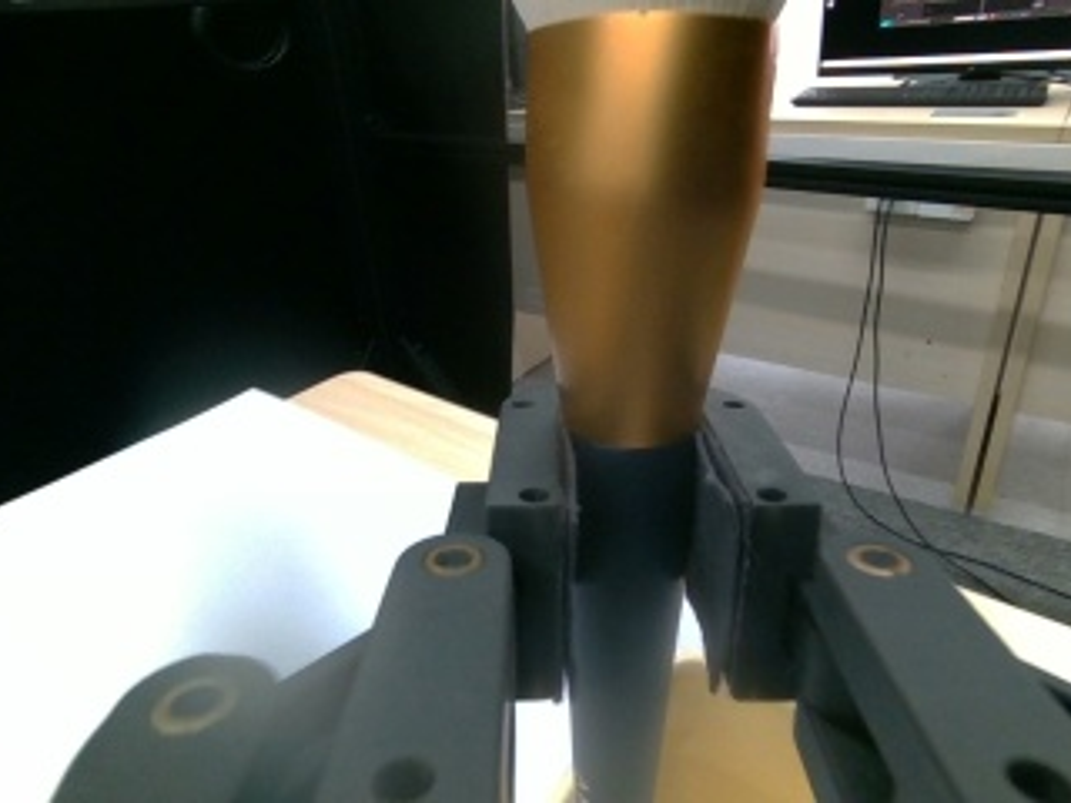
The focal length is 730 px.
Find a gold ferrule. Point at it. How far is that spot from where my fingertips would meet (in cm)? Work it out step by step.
Where the fingertips would meet: at (614, 455), depth ≈ 11.2 cm
Gold ferrule: at (650, 81), depth ≈ 6.8 cm
Forward = object depth − fingertip depth = 6.8 − 11.2 = -4.4 cm
Right of the fingertips ≈ 0.0 cm
Down from the fingertips ≈ -3.8 cm
Straight-line distance = √(forward² + right² + down²) = √((-4.4)² + 0.0² + (-3.8)²) = 5.8 cm
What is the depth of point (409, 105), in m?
1.364
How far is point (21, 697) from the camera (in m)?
0.351
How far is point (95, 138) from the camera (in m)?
1.039
